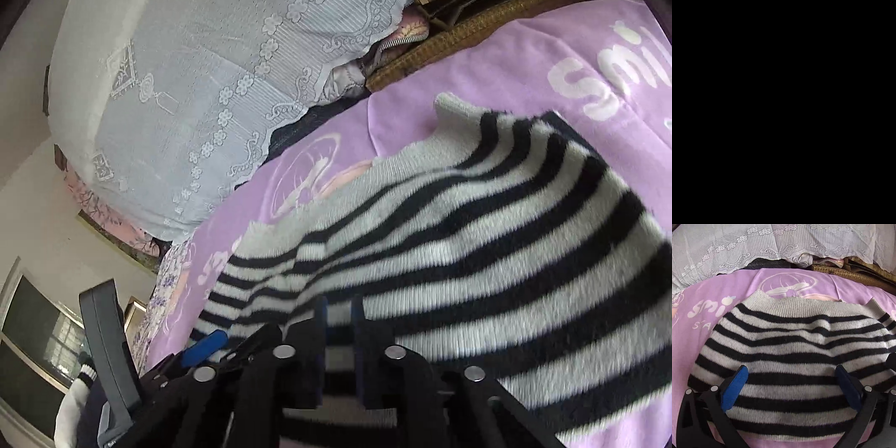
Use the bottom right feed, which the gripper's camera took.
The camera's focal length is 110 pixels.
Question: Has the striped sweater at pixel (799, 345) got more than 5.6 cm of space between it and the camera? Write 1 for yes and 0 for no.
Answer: 1

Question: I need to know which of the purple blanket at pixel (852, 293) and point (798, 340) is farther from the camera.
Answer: purple blanket at pixel (852, 293)

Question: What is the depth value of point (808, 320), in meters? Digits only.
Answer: 0.165

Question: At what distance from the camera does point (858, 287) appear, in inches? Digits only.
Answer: 9.2

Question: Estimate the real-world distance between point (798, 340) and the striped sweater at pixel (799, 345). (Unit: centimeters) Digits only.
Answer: 0.6

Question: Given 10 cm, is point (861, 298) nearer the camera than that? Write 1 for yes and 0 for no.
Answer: 0

